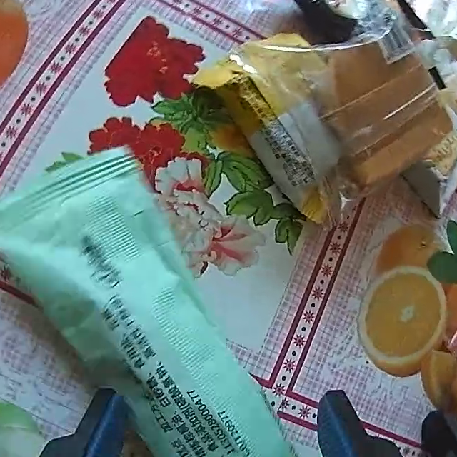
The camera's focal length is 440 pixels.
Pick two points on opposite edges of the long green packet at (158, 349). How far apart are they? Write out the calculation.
Real span ≈ 3.9 cm
Endpoints: (97, 384), (213, 320)
Apparent span = √((213 - 97)² + (384 - 320)²) = 132 px
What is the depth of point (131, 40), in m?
0.141
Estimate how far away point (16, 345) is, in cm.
12.6
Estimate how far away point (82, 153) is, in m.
0.135
